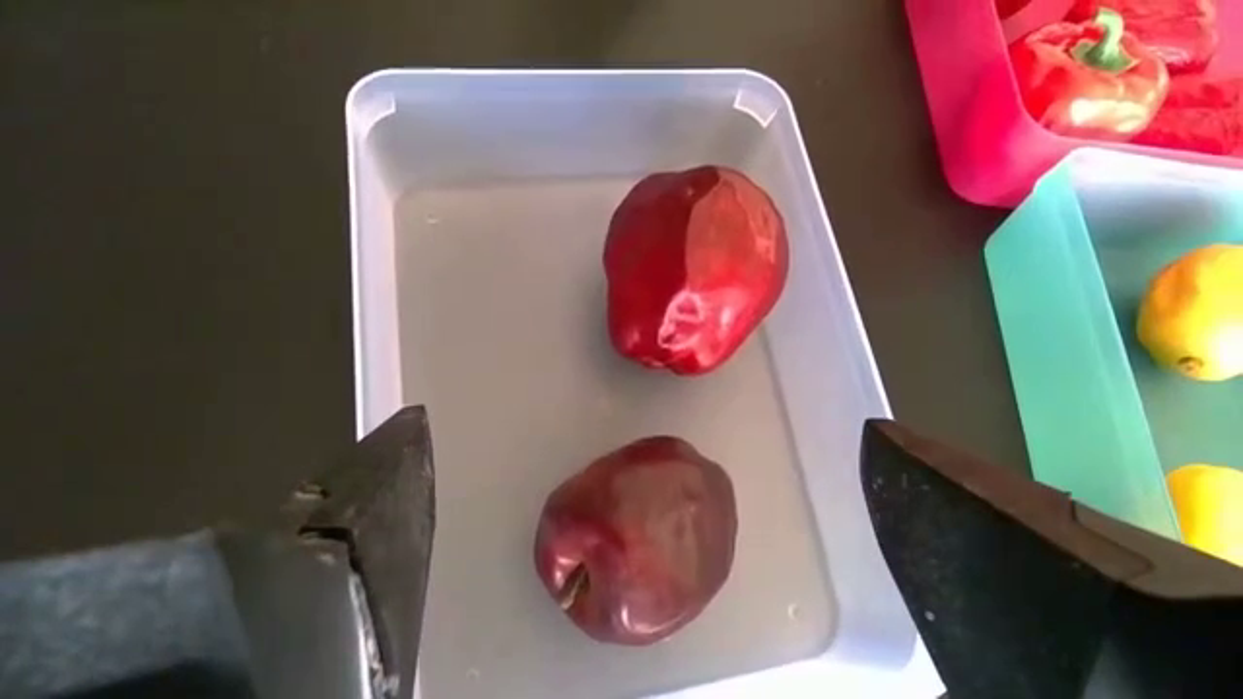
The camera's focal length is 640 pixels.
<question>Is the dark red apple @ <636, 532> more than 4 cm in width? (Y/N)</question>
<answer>Y</answer>
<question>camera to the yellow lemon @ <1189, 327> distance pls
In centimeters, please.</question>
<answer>32.0 cm</answer>
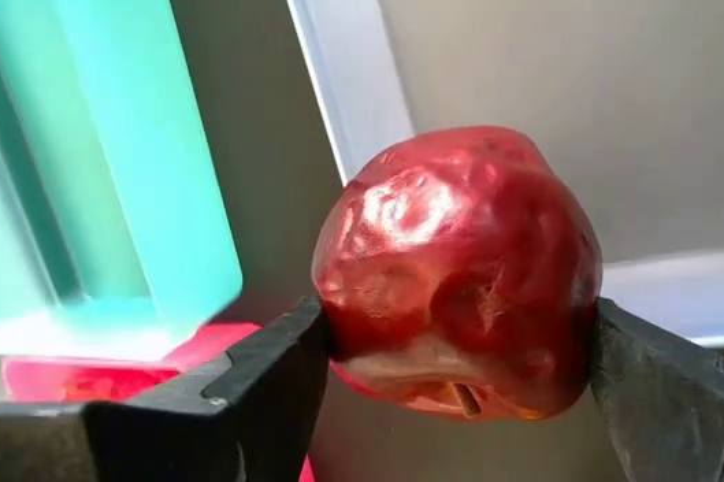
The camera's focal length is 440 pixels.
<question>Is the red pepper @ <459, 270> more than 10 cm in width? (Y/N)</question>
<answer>N</answer>
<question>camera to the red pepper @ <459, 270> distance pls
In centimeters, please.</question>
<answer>8.4 cm</answer>
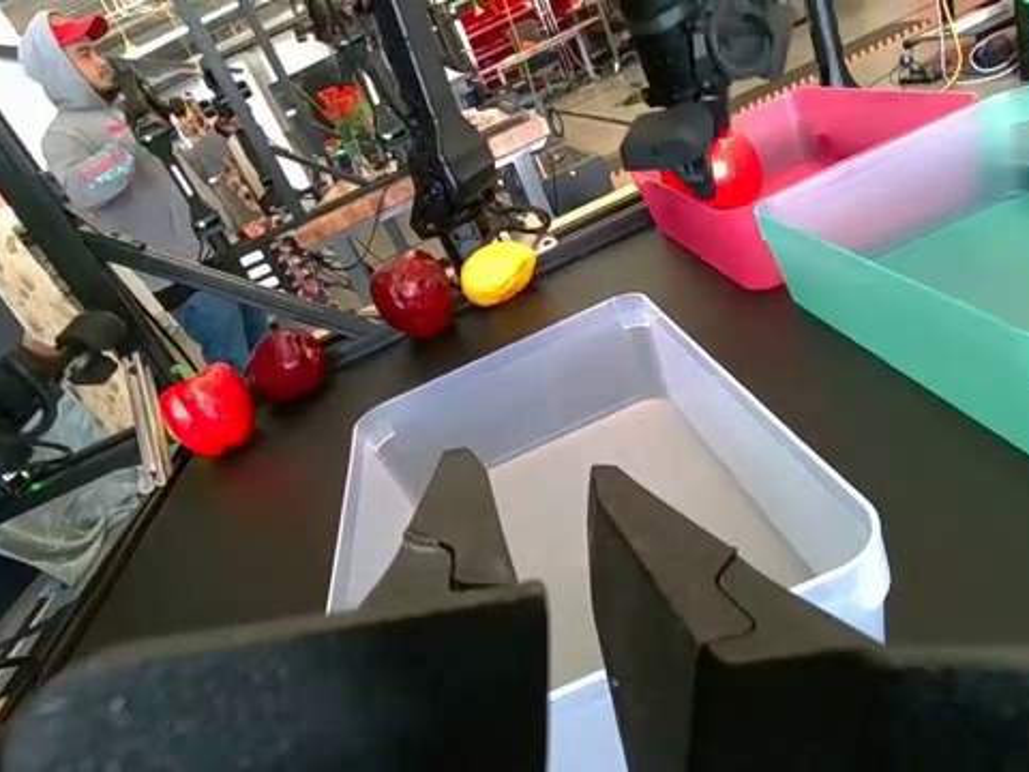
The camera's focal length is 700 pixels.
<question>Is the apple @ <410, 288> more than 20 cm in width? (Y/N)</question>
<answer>N</answer>
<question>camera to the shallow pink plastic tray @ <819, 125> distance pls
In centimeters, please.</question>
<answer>70.9 cm</answer>
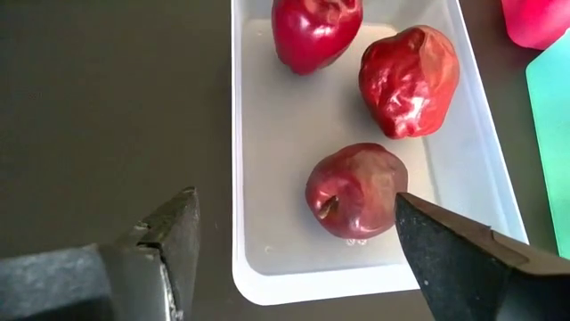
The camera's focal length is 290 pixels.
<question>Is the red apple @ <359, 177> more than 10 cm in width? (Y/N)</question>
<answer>N</answer>
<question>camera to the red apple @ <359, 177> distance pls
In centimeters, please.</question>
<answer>19.1 cm</answer>
